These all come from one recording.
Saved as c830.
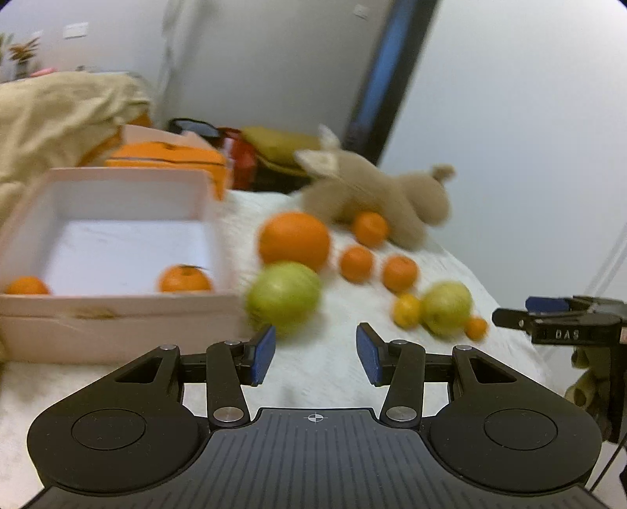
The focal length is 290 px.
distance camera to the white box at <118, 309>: 14 centimeters
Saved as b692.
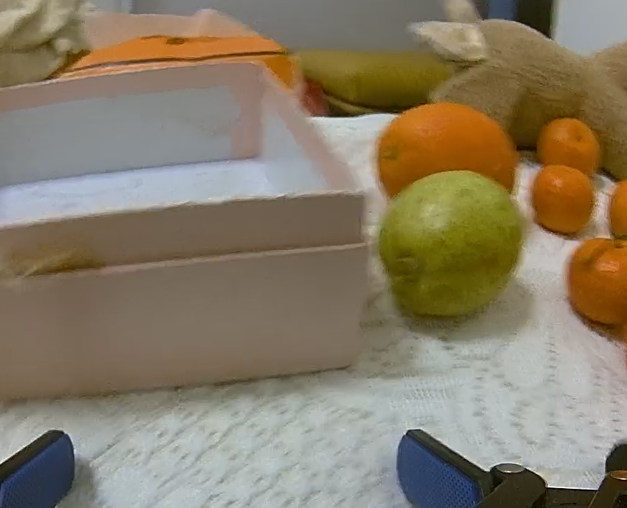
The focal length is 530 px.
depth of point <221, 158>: 33 centimeters
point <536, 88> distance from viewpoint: 35 centimeters
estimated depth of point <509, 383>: 18 centimeters
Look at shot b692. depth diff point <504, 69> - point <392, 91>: -104 centimeters
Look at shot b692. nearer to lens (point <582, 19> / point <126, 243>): point <126, 243>
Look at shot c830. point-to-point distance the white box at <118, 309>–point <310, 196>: 29 centimeters
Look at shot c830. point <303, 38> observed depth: 142 centimeters
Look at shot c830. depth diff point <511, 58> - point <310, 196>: 9 centimeters
